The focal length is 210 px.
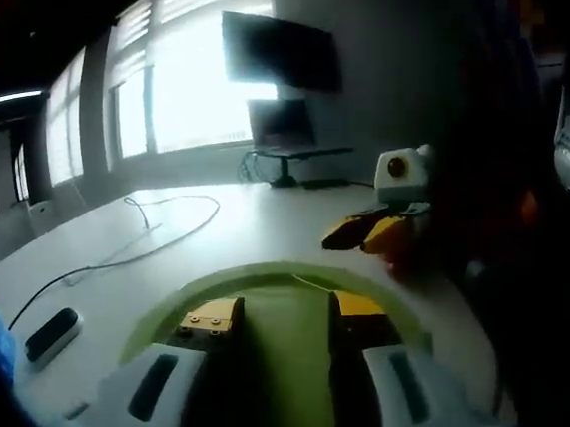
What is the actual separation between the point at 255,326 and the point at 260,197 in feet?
1.841

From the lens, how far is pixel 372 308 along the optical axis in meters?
0.090

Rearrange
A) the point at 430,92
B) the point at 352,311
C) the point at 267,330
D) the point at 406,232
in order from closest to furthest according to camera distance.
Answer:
the point at 352,311 → the point at 267,330 → the point at 406,232 → the point at 430,92

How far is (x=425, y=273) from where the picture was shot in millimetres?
235

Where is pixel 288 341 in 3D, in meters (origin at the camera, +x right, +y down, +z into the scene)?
(0.003, 0.076, 0.108)

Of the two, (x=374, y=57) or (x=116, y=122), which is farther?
(x=116, y=122)

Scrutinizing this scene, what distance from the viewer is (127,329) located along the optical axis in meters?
0.160

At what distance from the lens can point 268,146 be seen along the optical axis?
0.908 m

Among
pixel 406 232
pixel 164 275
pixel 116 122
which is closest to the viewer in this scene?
pixel 406 232

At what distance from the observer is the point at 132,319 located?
0.176 metres

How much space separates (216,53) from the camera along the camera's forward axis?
1.115 meters

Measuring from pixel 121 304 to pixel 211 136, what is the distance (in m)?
1.371

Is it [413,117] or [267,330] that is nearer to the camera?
[267,330]

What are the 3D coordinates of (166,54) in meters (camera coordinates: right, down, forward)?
(-0.965, -1.304, 1.145)

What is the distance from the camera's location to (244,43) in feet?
2.142

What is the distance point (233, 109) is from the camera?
1260mm

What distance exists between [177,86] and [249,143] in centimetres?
78.4

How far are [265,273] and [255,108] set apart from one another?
907 millimetres

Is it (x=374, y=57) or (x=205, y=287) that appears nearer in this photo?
(x=205, y=287)

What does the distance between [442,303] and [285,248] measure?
0.249 m

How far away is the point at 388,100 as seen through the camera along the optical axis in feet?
2.909

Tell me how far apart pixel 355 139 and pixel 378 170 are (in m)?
0.858

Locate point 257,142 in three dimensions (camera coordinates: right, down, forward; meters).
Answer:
(-0.123, -0.316, 0.892)
